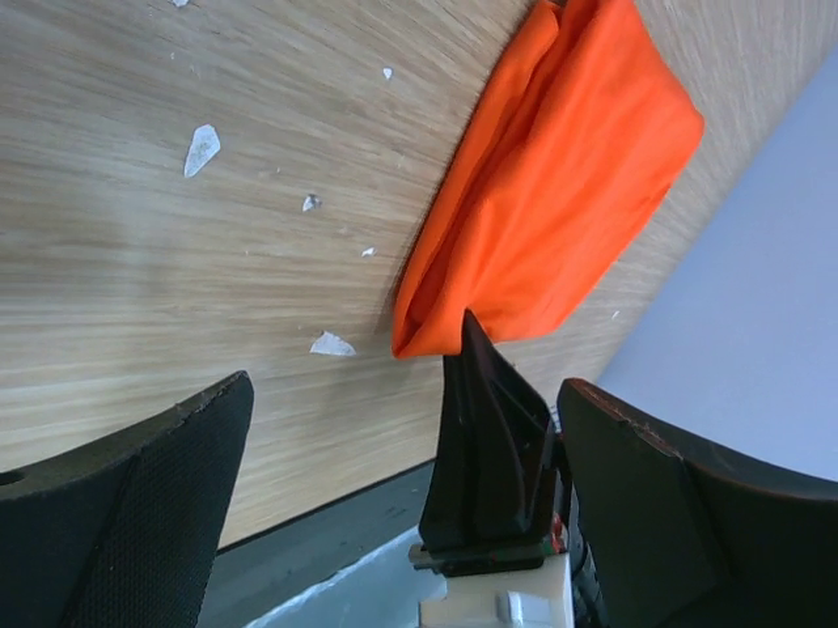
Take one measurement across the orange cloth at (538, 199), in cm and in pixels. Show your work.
Real size ≈ 18.7 cm
Edges: (443, 354), (644, 28)
Size in the image = sqrt((644 - 443)^2 + (354 - 28)^2) = 383 px
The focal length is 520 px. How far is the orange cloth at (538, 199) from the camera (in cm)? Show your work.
Depth = focal length * real size / size in the image = 520 * 18.7 / 383 = 25.4 cm
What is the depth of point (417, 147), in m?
0.211
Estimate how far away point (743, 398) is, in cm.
73.9
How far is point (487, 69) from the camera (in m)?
0.214
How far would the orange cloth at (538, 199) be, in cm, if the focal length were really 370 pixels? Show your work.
Depth = focal length * real size / size in the image = 370 * 18.7 / 383 = 18.1 cm
